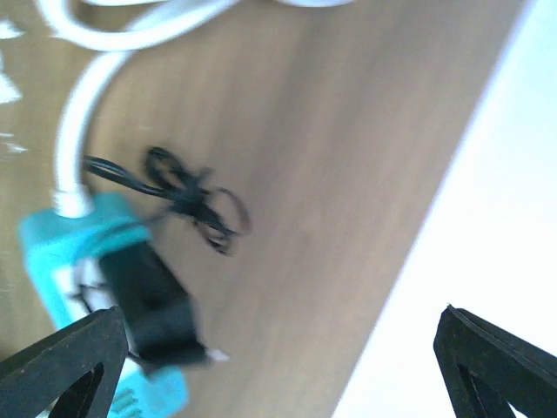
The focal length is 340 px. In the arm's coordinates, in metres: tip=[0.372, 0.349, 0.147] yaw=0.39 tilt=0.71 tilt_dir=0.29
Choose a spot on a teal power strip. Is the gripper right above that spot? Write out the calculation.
Teal power strip: pixel (50, 237)
Spot straight below the gripper: (132, 189)
Gap right in the picture ≈ -0.041 m
Gap up in the picture ≈ -0.004 m
Picture right, in the arm's axes = (cos(yaw), sin(yaw)) = (cos(0.39), sin(0.39)) = (0.925, 0.380)
Picture up, in the arm's axes = (-sin(yaw), cos(yaw)) = (-0.380, 0.925)
Move = gap right × picture right + gap up × picture up = -0.041 × (0.925, 0.380) + (-0.004) × (-0.380, 0.925) = (-0.036, -0.019) m
Goal = tip + move = (0.372, 0.349) + (-0.036, -0.019) = (0.336, 0.330) m
Length of the move = √((-0.036)² + (-0.019)²) = 0.041 m
Lined up (within 0.02 m)? 0.041 ≥ 0.02, so no
